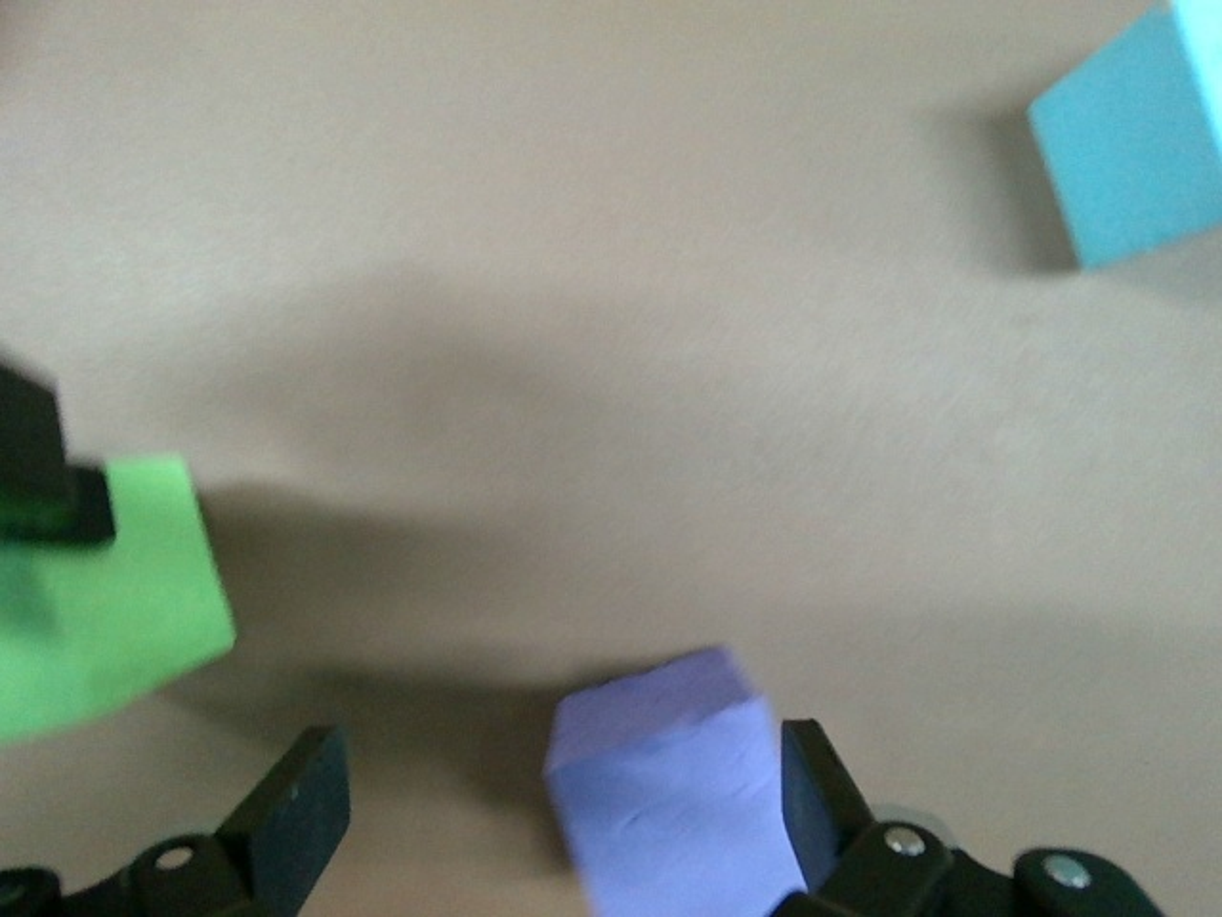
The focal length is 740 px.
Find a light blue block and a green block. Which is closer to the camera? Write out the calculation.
Light blue block: pixel (1131, 125), depth ≈ 20.7 cm
Green block: pixel (104, 621), depth ≈ 17.0 cm
Depths: 17.0 < 20.7
Closer to the camera: green block
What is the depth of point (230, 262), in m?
0.245
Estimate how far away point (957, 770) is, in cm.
24.4
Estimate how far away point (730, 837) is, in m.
0.185
